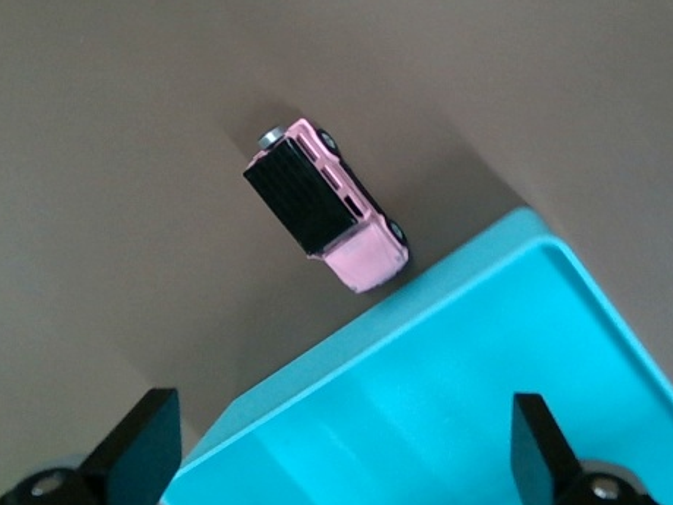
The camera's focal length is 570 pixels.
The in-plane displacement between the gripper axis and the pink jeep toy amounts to 44 mm to the left and 52 mm up.
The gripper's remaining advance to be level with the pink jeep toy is 206 mm.
